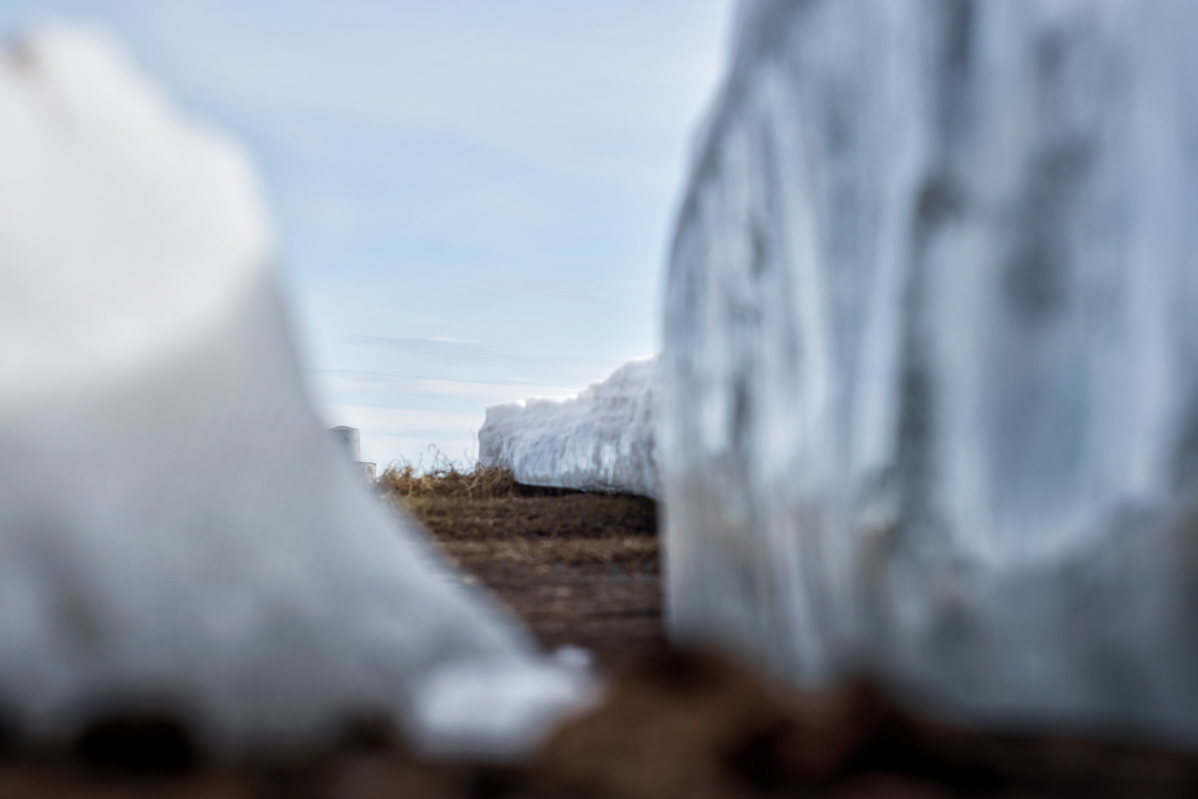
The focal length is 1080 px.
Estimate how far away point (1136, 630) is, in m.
1.23
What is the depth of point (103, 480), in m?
1.22
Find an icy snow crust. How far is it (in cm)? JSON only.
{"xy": [581, 435], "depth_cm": 366.2}
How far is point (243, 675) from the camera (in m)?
1.22
